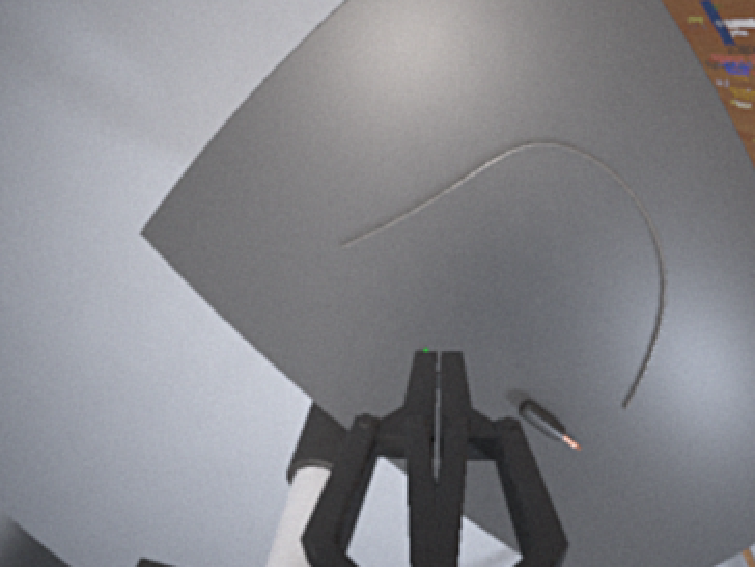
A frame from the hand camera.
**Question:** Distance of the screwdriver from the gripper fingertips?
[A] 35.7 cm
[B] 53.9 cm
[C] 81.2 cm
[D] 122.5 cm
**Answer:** [A]

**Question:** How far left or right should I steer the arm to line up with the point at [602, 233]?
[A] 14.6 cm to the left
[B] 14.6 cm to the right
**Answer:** [B]

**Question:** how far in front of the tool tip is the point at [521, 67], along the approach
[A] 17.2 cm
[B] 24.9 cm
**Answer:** [B]

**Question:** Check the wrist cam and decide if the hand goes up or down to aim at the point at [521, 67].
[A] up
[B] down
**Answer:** [A]

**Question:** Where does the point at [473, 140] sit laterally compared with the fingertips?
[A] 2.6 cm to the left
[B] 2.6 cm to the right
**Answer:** [B]

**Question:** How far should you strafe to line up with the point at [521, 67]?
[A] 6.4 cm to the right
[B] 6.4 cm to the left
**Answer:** [A]

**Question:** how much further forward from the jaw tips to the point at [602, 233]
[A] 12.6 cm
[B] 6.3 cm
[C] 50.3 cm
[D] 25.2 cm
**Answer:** [D]

